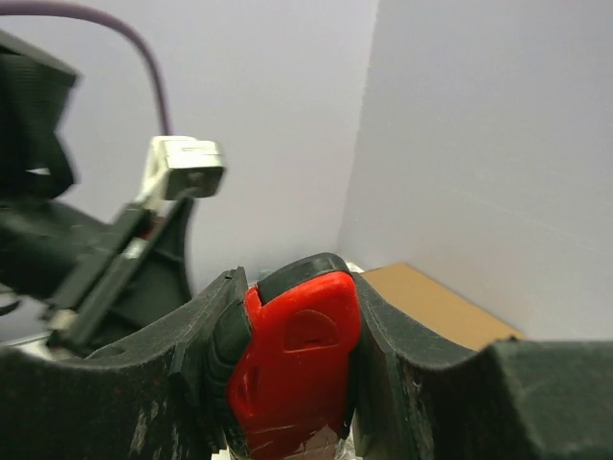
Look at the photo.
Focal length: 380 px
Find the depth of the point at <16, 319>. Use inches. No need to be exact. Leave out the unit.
21
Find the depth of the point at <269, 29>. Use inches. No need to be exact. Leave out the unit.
24
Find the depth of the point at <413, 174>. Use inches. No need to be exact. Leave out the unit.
28
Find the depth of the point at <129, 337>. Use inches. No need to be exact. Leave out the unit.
3
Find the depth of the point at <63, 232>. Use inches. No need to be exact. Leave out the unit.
8
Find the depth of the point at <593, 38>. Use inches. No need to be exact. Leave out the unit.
19
